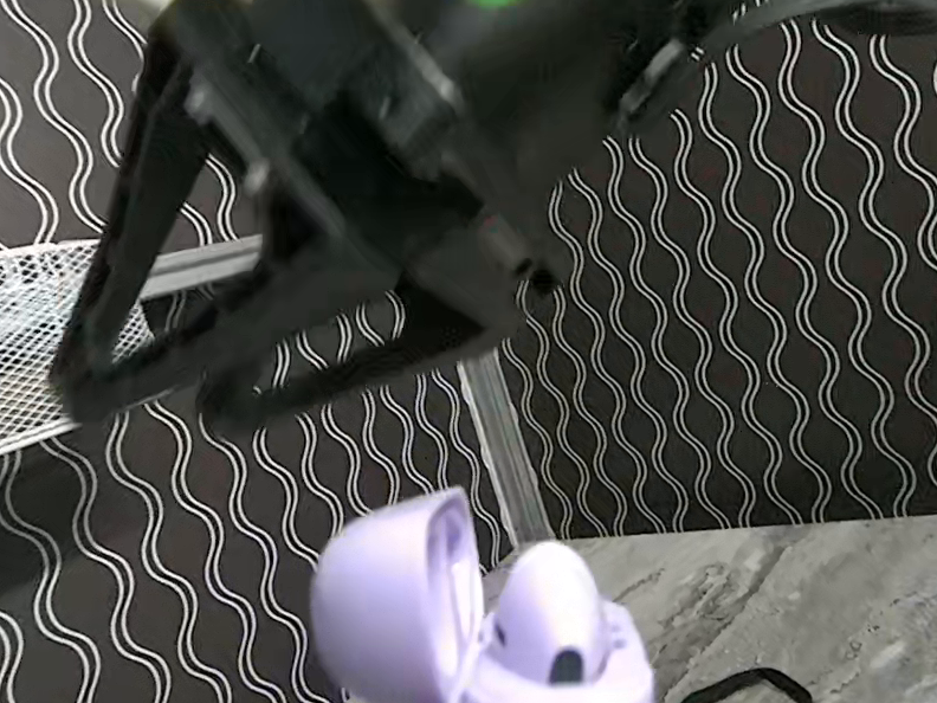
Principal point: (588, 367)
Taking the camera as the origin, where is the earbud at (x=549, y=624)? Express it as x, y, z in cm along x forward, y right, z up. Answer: 8.5, -0.3, -3.0
